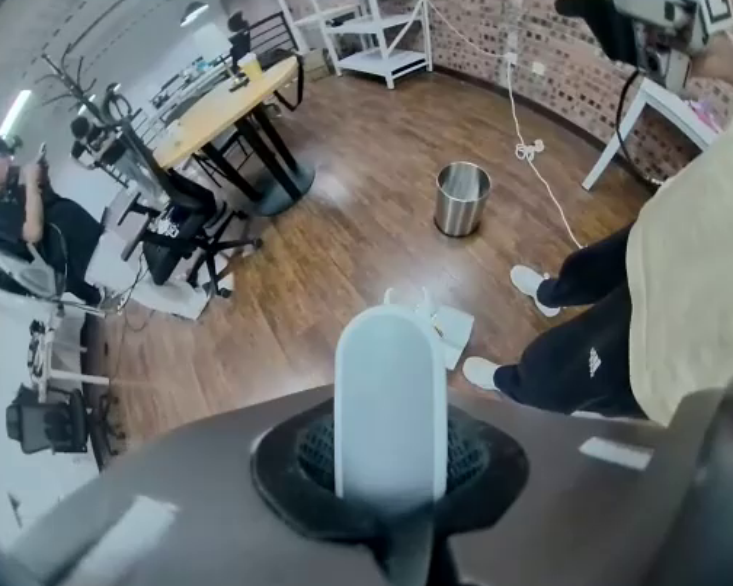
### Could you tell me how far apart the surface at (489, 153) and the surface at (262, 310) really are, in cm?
172.4cm

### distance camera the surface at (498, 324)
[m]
0.889m

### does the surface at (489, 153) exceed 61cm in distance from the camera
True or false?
True

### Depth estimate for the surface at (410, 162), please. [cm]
125.9cm

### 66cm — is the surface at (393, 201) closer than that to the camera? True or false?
False

